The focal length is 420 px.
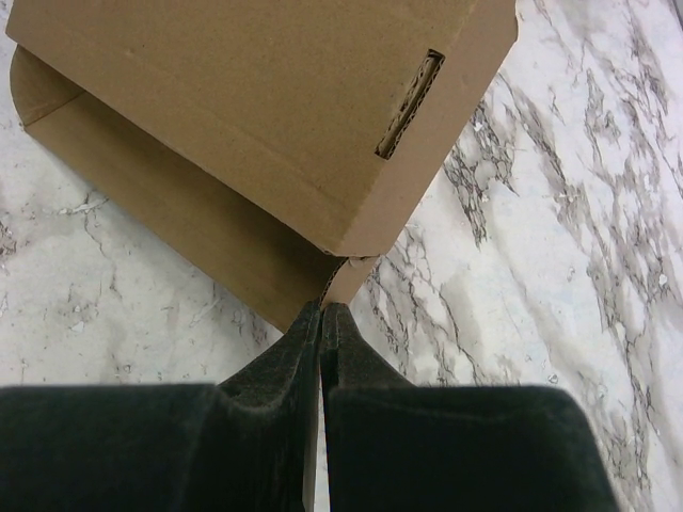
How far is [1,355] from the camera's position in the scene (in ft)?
0.590

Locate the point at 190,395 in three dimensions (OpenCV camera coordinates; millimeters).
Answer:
(-12, 11, 34)

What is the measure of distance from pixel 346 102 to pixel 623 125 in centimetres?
36.0

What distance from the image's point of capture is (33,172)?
199 millimetres

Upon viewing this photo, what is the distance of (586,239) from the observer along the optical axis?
0.322 metres

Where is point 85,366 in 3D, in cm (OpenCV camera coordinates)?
(-11.8, 4.9, 19.0)

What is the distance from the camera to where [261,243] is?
0.592 feet

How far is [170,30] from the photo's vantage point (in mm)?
145

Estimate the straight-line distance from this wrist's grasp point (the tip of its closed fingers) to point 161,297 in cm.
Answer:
10.2

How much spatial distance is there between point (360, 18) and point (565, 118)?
0.957 feet

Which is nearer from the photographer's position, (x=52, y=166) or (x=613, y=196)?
(x=52, y=166)

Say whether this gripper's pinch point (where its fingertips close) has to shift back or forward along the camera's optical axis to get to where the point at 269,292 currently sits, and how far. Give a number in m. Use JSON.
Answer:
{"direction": "forward", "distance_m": 0.026}

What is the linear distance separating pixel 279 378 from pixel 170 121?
0.106 m

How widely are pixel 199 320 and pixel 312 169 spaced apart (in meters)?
0.122

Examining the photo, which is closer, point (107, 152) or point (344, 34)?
point (344, 34)

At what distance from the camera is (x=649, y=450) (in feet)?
0.982

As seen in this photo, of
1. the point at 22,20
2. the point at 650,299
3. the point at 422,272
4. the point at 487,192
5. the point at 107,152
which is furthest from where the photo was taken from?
the point at 650,299

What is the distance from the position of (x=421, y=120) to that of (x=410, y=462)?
10.9 centimetres

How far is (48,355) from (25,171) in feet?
0.289

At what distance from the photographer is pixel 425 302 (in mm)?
259

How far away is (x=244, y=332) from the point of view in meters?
0.218

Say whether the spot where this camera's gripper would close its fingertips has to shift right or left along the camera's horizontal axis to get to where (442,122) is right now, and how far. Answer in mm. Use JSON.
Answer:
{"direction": "right", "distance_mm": 39}

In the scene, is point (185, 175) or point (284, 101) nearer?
point (284, 101)

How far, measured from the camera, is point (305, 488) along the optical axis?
0.244 ft

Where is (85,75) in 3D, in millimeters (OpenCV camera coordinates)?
(-98, -70, 158)

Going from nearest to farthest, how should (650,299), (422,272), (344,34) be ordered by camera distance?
(344,34) → (422,272) → (650,299)

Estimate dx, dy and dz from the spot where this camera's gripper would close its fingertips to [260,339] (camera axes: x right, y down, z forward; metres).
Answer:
(-0.036, 0.025, 0.071)
